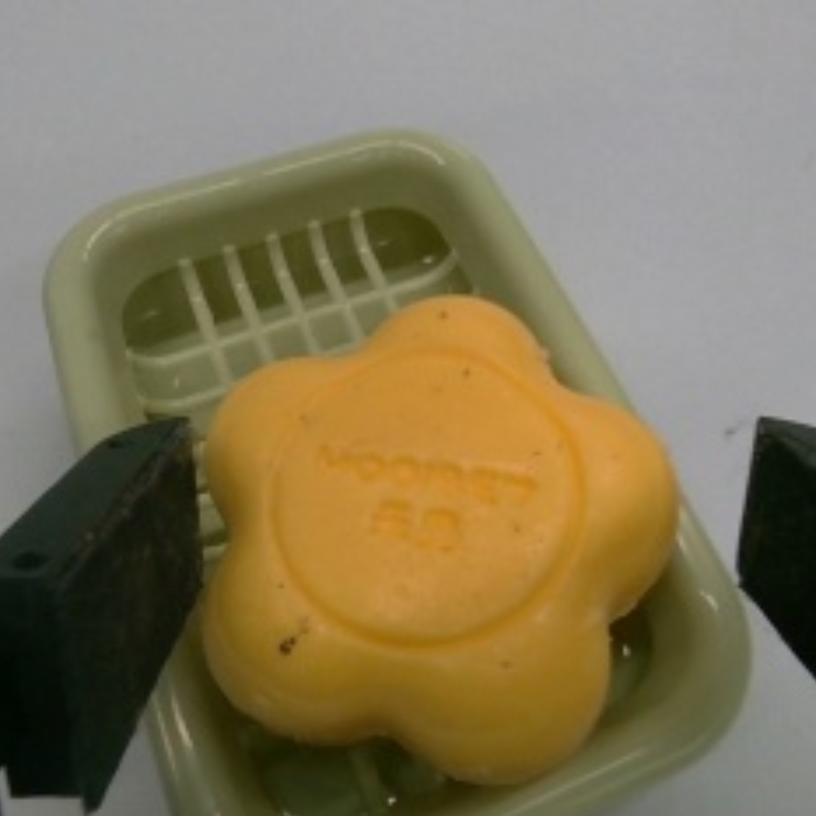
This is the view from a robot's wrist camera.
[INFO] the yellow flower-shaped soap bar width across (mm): 52
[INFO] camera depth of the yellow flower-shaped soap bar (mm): 81
